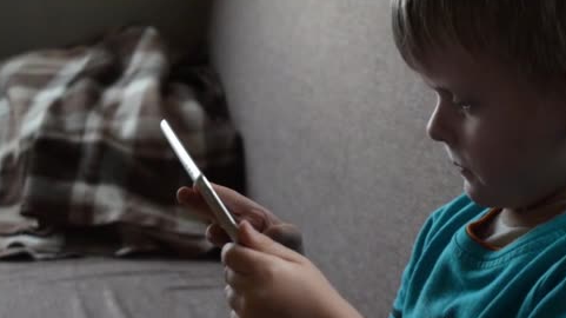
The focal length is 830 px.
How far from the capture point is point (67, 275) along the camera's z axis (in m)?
1.51

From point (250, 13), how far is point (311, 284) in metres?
1.25

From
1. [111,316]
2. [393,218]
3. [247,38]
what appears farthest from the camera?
[247,38]

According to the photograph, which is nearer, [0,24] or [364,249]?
[364,249]

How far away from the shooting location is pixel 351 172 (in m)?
1.19

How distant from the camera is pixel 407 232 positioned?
1013 millimetres

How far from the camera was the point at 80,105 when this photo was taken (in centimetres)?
186

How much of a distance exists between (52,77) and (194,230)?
62 centimetres

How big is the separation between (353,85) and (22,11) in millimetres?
1392

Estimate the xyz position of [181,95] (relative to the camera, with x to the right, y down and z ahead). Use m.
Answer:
(-0.24, -0.15, 1.95)

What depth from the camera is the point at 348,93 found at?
47.0 inches

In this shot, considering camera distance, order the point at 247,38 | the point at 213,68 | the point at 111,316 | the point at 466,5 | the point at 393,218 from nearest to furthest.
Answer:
the point at 466,5
the point at 393,218
the point at 111,316
the point at 247,38
the point at 213,68

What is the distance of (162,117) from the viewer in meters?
1.82

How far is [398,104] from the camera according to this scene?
3.39 ft

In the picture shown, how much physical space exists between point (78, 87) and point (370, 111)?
3.27 feet

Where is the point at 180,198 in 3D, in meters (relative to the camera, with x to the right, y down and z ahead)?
(-0.09, 0.04, 0.77)

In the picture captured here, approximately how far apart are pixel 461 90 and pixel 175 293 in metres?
0.96

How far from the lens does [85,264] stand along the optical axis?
1574 millimetres

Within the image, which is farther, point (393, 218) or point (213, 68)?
point (213, 68)

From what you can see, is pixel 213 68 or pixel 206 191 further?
pixel 213 68

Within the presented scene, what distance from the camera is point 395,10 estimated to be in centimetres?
61

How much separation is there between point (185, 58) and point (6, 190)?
0.65 meters

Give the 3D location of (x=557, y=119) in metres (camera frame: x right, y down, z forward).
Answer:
(0.19, -0.03, 0.56)
